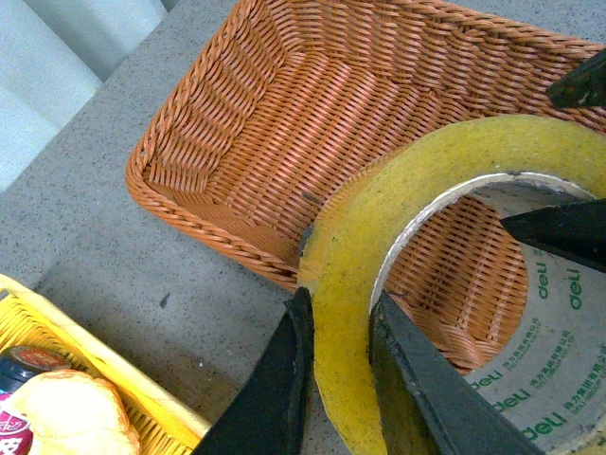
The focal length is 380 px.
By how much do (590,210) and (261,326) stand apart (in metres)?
0.23

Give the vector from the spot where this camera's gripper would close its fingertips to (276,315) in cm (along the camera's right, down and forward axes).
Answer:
(-3.0, 4.3, 18.5)

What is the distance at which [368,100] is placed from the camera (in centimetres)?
32.7

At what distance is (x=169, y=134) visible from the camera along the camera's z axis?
289 mm

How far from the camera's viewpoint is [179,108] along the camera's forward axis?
0.29 m

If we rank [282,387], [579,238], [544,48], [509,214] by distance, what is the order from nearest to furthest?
[282,387] < [579,238] < [509,214] < [544,48]

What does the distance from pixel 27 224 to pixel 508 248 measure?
0.41 m

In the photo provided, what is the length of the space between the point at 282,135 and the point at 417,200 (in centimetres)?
25.1

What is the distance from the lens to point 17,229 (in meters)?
0.34

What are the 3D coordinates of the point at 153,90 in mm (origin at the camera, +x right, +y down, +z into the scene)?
(-151, -145, 380)

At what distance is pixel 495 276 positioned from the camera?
0.27m

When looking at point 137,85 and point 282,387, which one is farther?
point 137,85

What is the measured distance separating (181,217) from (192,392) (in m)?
0.13

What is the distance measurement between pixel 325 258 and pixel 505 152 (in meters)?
0.05

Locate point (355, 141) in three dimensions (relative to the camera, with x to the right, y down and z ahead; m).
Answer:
(0.045, -0.077, 0.317)

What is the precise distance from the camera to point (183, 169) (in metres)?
0.30

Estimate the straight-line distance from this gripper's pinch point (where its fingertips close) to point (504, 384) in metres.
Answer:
0.07

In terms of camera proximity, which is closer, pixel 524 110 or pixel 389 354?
pixel 389 354

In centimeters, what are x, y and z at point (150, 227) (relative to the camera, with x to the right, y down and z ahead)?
(-13.2, -0.6, 32.8)

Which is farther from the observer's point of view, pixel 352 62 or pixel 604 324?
pixel 352 62

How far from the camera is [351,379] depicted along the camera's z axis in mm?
93

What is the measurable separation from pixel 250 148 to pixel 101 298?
177 mm

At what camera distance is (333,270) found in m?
0.09

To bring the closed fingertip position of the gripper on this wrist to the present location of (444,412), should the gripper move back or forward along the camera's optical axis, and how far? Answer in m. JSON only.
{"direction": "back", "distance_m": 0.041}

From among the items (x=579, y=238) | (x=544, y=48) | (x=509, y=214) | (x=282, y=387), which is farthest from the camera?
(x=544, y=48)

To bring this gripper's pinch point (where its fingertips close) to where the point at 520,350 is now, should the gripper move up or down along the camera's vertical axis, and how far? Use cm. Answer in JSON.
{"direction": "down", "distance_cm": 2.4}

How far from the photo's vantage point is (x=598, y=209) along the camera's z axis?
0.09 metres
